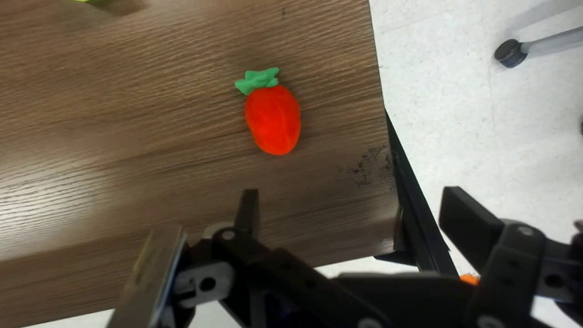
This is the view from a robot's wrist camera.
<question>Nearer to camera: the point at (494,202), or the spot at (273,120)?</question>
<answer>spot at (273,120)</answer>
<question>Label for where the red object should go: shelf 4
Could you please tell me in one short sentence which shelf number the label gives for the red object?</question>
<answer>The label gives shelf 4.</answer>
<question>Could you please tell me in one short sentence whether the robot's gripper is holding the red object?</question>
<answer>No, the gripper is not holding the red object.</answer>
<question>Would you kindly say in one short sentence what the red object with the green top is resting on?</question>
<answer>It is resting on the brown wood-grain tabletop.</answer>
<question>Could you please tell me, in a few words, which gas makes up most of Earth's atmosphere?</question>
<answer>Mostly nitrogen gas</answer>
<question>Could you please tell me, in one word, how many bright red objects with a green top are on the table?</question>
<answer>One</answer>
